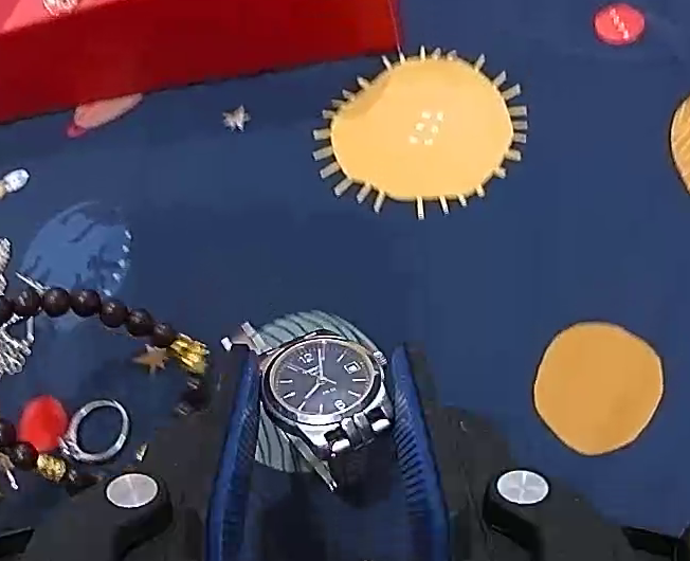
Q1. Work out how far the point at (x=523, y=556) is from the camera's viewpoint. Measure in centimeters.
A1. 7.4 cm

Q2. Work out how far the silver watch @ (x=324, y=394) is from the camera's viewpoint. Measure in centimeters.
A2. 12.1 cm

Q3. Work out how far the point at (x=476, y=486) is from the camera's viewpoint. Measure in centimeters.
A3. 8.5 cm

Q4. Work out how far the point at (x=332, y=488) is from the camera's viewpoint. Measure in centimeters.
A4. 16.3 cm

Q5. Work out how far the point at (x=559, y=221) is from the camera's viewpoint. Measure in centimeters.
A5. 18.4 cm

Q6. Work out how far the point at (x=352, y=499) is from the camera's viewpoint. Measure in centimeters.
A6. 16.1 cm

